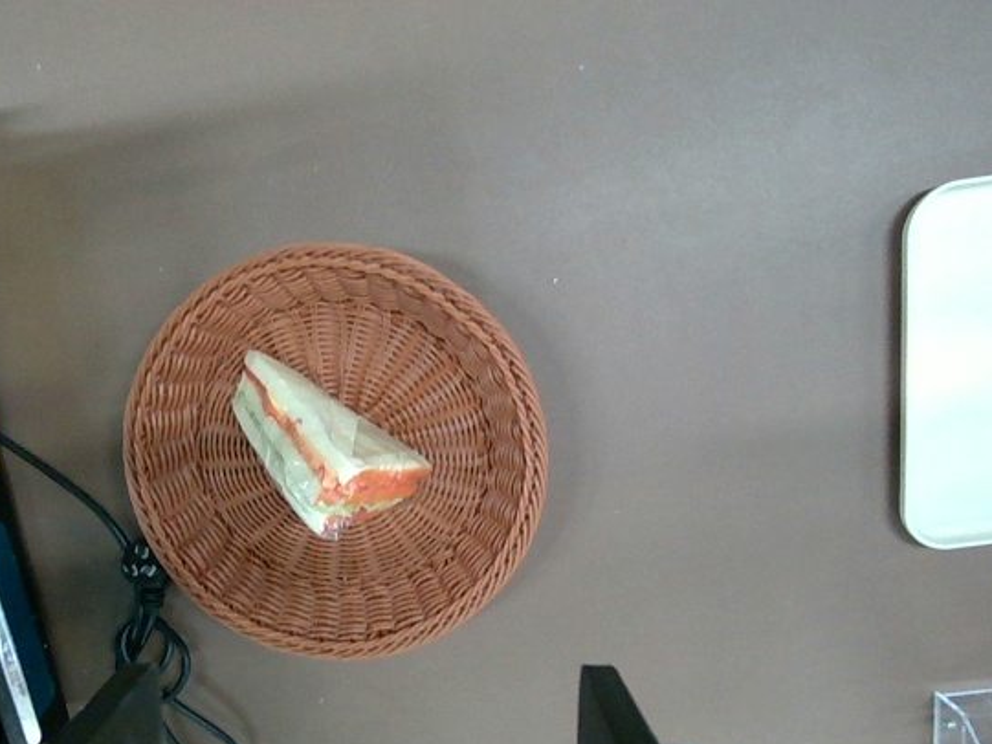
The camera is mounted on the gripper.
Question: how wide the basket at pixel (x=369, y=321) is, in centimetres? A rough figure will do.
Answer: 29 centimetres

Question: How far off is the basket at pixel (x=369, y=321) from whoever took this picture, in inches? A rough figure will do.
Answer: 20 inches

